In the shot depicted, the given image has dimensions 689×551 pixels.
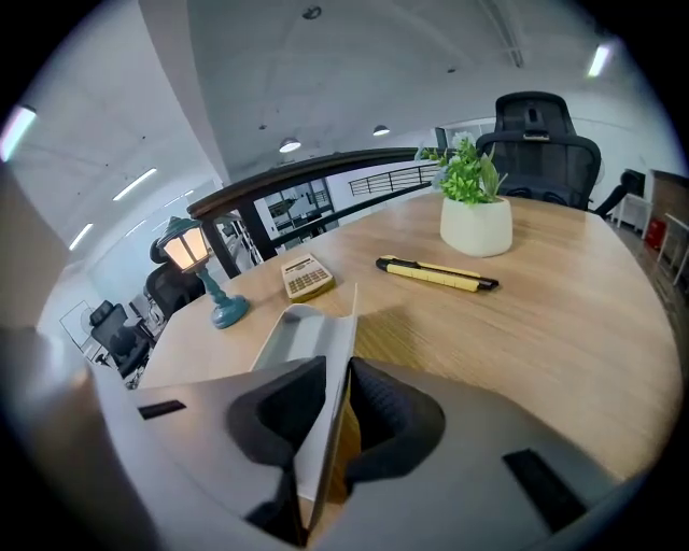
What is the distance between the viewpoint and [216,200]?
1.352 ft

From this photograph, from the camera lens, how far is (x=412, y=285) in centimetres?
19.6

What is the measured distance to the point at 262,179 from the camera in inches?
18.22

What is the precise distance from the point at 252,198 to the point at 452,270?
0.591 metres

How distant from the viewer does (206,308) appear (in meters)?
0.313

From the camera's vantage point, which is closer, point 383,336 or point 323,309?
point 383,336

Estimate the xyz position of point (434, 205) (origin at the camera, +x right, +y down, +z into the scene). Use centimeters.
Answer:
(32.8, -25.8, 50.8)

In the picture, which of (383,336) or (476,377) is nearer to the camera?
(476,377)

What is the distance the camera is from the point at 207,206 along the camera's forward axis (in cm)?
40.1

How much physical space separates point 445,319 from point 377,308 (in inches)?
2.88

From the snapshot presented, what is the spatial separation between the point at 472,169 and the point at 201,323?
1.697 feet

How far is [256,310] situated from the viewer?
9.80 inches

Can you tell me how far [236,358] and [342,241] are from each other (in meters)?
0.338

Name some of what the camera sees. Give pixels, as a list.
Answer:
- lid (329, 354)

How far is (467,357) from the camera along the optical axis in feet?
0.335

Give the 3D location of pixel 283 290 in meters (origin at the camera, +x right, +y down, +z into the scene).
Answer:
(-0.106, 0.023, 0.283)

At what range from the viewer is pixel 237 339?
0.199m

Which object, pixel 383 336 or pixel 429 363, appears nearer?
pixel 429 363
